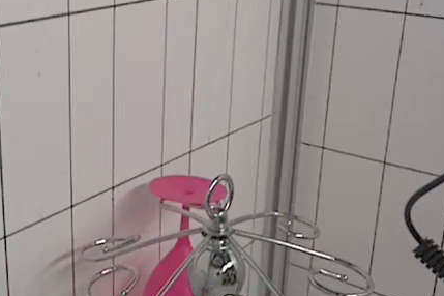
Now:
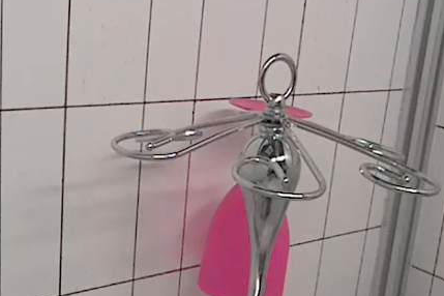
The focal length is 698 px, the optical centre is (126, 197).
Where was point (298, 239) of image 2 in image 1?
hidden
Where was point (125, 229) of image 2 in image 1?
out of view
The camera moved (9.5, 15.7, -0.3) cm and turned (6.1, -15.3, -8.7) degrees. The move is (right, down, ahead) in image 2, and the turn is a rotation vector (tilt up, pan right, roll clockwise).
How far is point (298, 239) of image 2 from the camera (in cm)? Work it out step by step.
In image 1: hidden, so can't triangulate
Estimated depth ~ 77.6 cm
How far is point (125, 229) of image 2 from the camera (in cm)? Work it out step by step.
In image 1: out of view, so can't triangulate
Estimated depth ~ 63.9 cm
